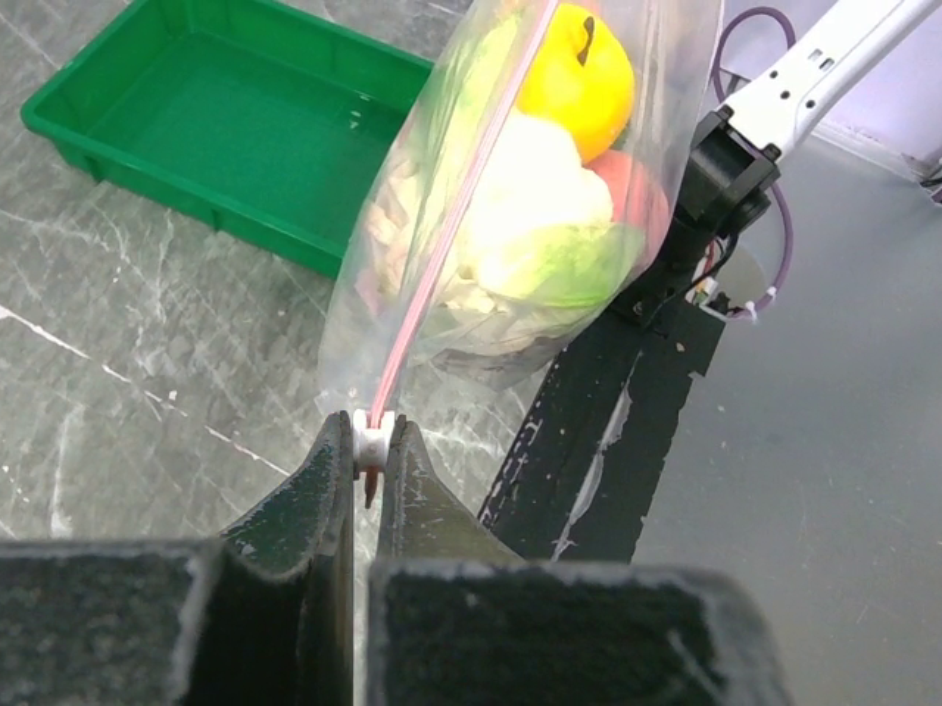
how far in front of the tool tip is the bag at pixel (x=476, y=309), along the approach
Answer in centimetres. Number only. 8.8
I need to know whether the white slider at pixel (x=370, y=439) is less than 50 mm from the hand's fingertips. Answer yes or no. Yes
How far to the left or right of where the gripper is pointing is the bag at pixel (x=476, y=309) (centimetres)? right by 3.2
